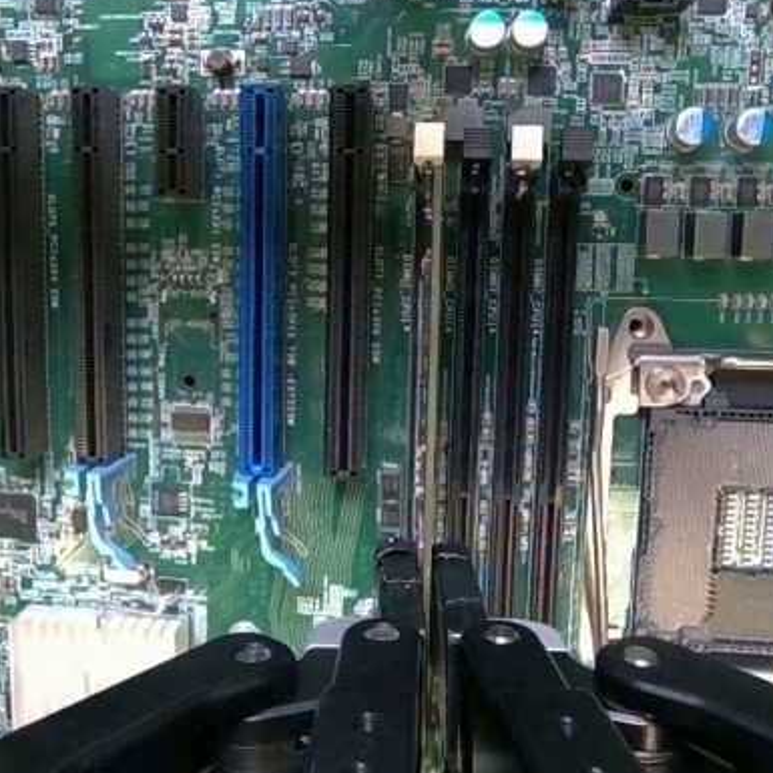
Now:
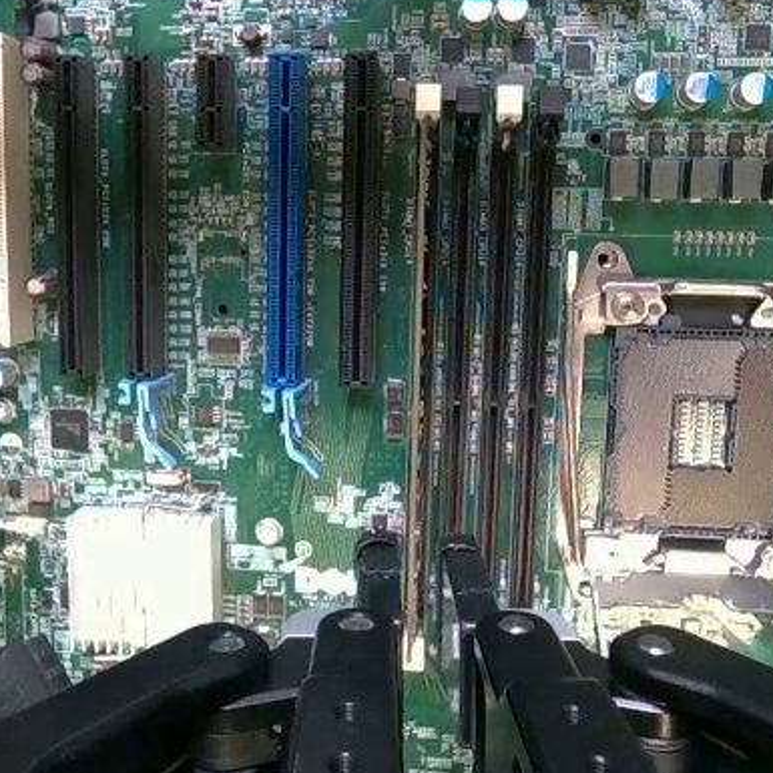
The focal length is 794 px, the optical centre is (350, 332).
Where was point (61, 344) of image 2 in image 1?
[0, 422]
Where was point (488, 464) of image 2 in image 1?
[500, 565]
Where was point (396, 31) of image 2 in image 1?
[391, 57]
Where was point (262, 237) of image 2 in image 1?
[234, 299]
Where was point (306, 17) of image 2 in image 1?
[285, 41]
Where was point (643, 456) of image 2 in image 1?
[682, 557]
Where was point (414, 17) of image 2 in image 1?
[412, 41]
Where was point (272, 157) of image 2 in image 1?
[244, 206]
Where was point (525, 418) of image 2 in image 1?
[543, 513]
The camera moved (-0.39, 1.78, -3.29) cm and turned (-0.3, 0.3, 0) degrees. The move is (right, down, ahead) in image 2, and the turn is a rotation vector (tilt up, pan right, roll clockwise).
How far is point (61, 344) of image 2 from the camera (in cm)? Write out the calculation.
Match in image 1: (0, 422)
Lens distortion: small
Corrected for the turn = (0, 422) rotated by (0.3, -0.3, 0) degrees = (-5, 418)
Shift in y = 418 - 344 = 74 px
Pixels from centre = 418 - 332 = 86 px
Depth = (focal length · move down - pixels from centre · move ahead) / shift = (794 · 1.78 - 86 · (-3.29)) / 74 = (1413.32 - (-282.94)) / 74 = 1696.26 / 74 = 22.9 cm
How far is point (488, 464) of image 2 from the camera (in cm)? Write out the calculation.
Match in image 1: (500, 565)
Lens distortion: small
Corrected for the turn = (500, 565) rotated by (0.3, -0.3, 0) degrees = (495, 560)
Shift in y = 560 - 464 = 96 px
Pixels from centre = 560 - 332 = 228 px
Depth = (focal length · move down - pixels from centre · move ahead) / shift = (794 · 1.78 - 228 · (-3.29)) / 96 = (1413.32 - (-750.12)) / 96 = 2163.44 / 96 = 22.5 cm
